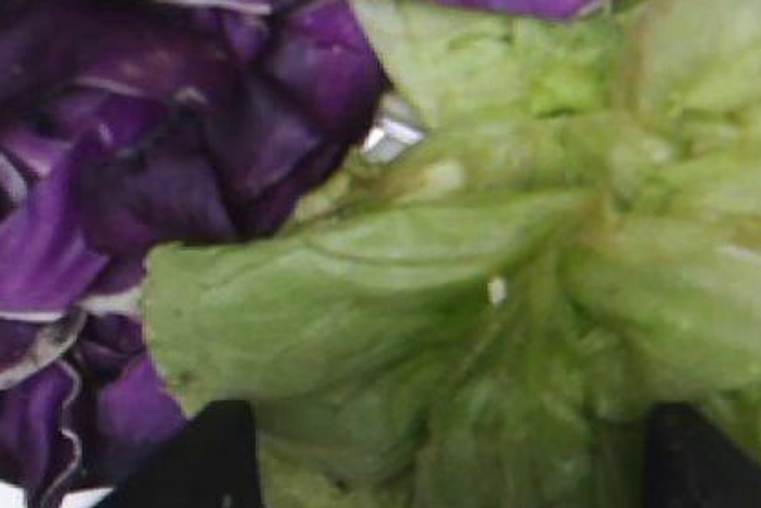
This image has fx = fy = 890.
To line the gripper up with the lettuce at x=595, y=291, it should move 0.7 inches to the right and 1.0 inches up.
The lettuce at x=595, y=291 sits 4.4 inches from the camera.
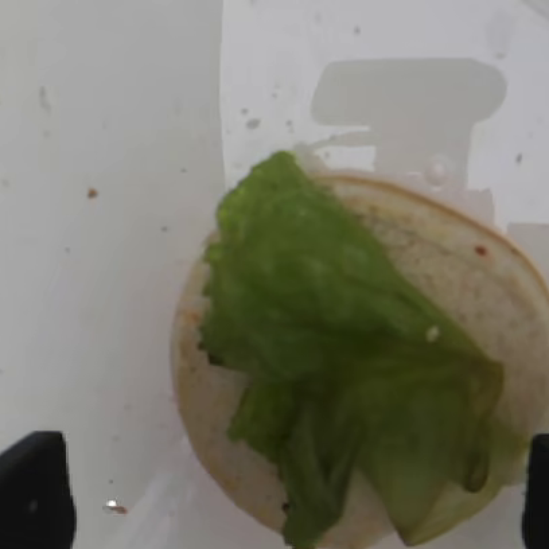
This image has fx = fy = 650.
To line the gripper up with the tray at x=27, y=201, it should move 2.6 inches to the left and 1.5 inches up.
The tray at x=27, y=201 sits 6.4 inches from the camera.
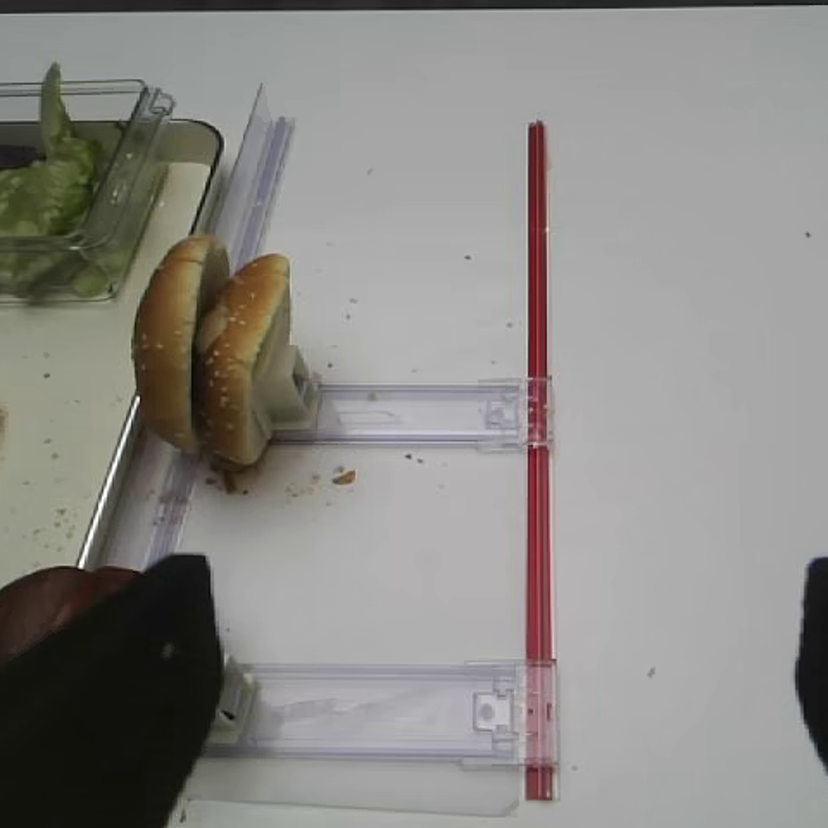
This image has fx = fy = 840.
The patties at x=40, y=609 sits 11.0 inches from the camera.
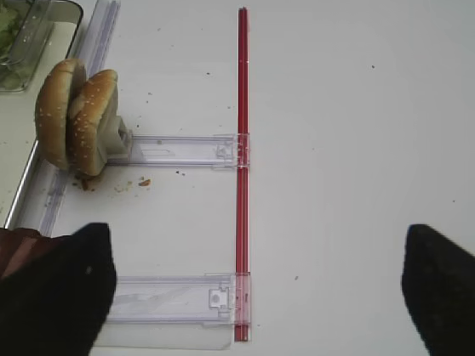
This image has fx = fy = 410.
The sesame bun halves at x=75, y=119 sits 12.7 inches from the camera.
